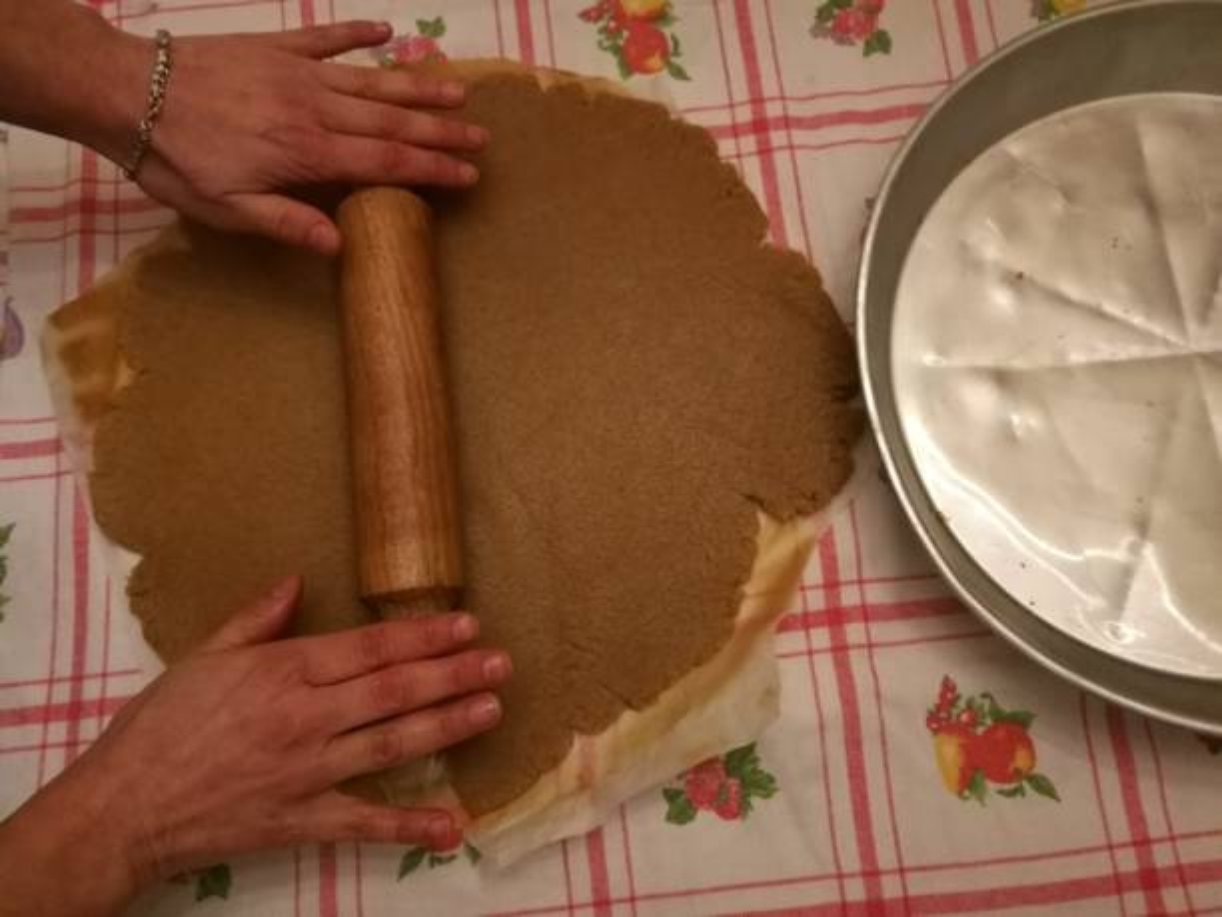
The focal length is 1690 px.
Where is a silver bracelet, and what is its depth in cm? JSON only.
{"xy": [152, 104], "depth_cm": 82.4}
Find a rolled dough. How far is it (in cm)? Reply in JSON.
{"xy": [552, 438], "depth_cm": 86.4}
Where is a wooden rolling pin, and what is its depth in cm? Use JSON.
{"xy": [396, 404], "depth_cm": 80.9}
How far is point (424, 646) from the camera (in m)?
0.787
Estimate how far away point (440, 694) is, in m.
0.784
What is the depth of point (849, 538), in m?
0.866
